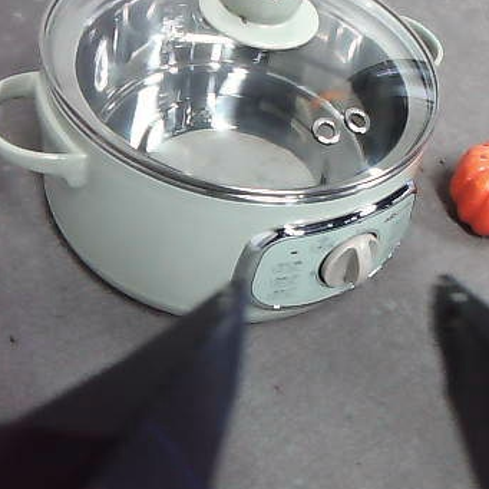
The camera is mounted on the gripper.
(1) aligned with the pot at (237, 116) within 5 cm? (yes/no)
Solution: no
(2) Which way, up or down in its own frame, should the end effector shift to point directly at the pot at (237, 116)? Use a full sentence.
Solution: For pointing at the pot at (237, 116), the required vertical shift in the gripper frame is down.
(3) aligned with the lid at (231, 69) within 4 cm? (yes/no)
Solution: no
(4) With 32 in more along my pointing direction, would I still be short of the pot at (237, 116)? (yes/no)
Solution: no
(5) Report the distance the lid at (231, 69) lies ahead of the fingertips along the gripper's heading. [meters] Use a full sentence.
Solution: In the pointing direction, the distance still to close between the jaws and the lid at (231, 69) is 0.373 m.
